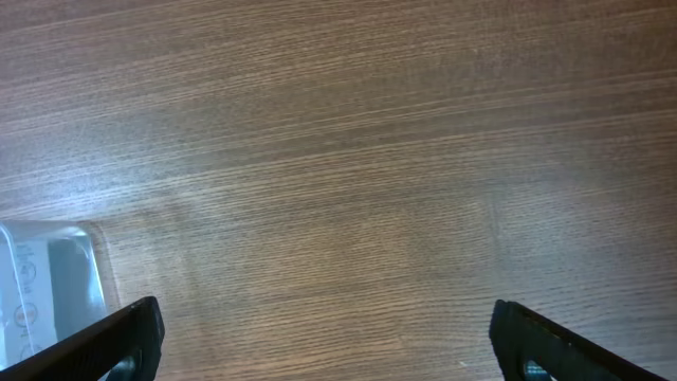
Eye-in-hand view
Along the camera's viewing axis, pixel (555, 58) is 0.25 m out.
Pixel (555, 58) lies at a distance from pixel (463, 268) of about 0.17 m.
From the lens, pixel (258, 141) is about 0.25 m away.
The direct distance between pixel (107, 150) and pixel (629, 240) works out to 0.38 m.
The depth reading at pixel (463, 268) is 0.24 m.
